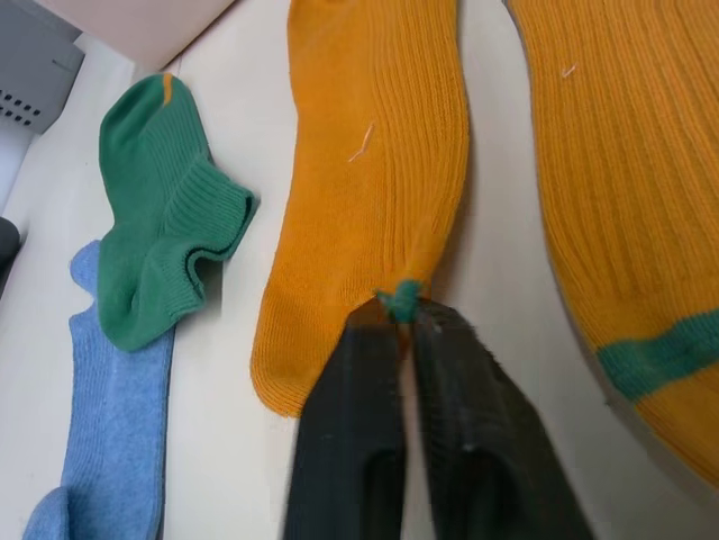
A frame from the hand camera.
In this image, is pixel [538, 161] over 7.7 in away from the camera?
No
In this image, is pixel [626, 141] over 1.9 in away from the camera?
Yes
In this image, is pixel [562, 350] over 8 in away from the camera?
No
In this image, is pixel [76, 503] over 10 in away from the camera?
No
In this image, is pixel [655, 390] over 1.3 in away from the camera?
Yes
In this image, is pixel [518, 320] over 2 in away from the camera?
Yes
